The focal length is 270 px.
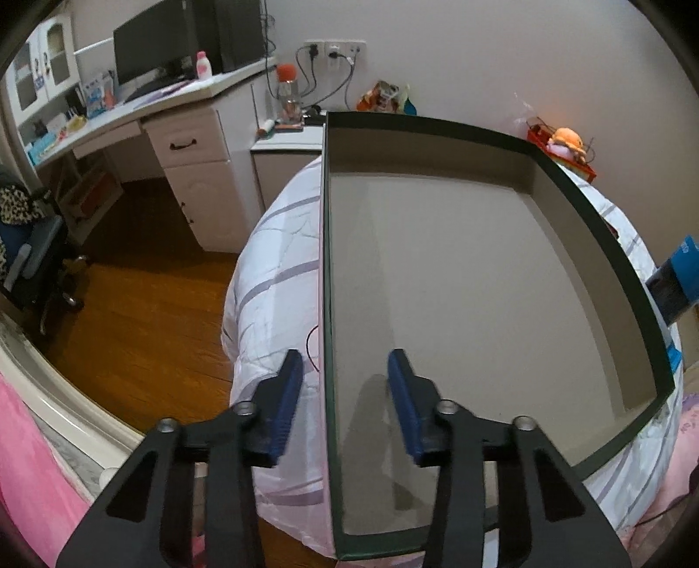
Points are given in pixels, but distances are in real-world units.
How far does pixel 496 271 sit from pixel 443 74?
106.8cm

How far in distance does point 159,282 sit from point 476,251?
1.232m

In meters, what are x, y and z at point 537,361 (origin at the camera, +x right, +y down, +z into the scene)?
(0.124, 0.047, 0.133)

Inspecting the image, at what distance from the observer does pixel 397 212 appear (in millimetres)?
202

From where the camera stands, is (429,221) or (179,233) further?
(179,233)

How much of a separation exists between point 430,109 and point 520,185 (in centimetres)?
93.9

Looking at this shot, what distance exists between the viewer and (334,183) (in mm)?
222

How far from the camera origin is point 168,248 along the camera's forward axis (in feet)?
3.648

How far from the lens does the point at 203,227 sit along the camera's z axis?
970 millimetres

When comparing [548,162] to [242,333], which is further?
[548,162]

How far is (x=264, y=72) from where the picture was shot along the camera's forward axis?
29.79 inches

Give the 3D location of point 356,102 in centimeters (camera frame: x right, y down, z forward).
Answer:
(5.8, -78.9, 95.1)

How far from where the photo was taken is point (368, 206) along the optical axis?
0.672ft

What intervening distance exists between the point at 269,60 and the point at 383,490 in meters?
1.213

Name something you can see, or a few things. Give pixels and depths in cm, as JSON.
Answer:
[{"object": "large shallow box", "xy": [437, 279], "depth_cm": 16.7}, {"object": "desk", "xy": [144, 109], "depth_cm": 52.2}, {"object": "white striped quilt", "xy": [279, 262], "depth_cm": 17.3}]

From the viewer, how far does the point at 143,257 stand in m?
1.088

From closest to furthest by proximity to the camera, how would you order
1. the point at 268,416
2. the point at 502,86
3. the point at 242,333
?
1. the point at 268,416
2. the point at 242,333
3. the point at 502,86

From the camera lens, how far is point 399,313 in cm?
15.2
